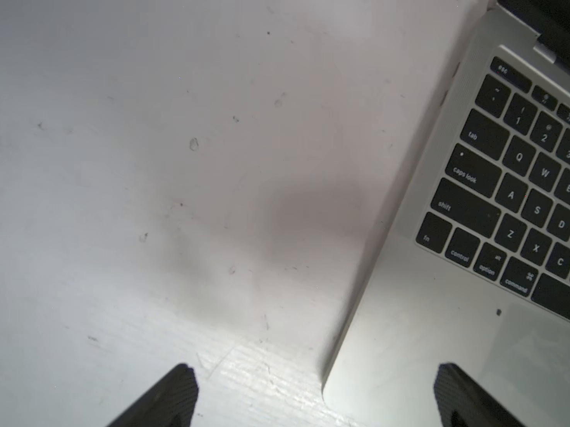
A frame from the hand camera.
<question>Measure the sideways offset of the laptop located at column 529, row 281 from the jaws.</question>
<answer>right: 12.3 centimeters</answer>
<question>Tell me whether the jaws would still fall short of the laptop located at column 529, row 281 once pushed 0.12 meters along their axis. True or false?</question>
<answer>false</answer>
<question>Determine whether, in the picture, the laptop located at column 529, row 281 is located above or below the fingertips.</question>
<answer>above</answer>
